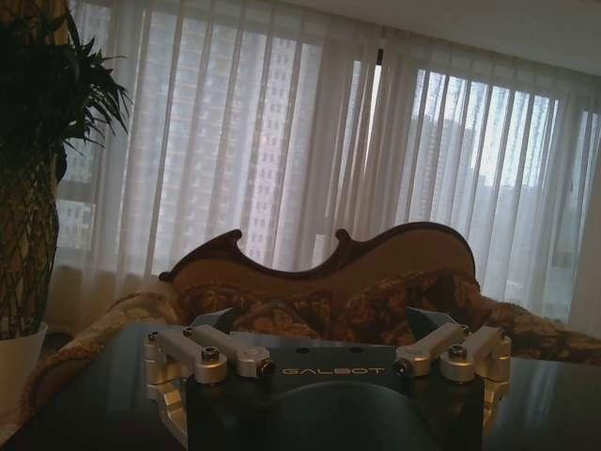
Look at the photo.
(1) Is it the case that the spot at 64,241 lies farther from the camera than the spot at 76,120?
Solution: Yep
(2) Is it the case that the spot at 438,182 lies farther from the camera than the spot at 316,270?
Solution: Yep
(3) Is it the case that the spot at 588,208 lies farther from the camera than the spot at 452,85?
Solution: Nope
(4) I need to know if the spot at 225,176 is closer than 1.8 m to the camera.
Solution: Nope
(5) What's the 3D distance the spot at 64,241 to the spot at 76,120 (meters)? Digits only.
Solution: 0.98
(6) So how far is the spot at 452,85 from the spot at 225,176 (meters)? Digits only.
Solution: 1.74
(7) Next, the distance between the spot at 438,182 and the spot at 588,208. [meters] Digits only.
Solution: 0.92
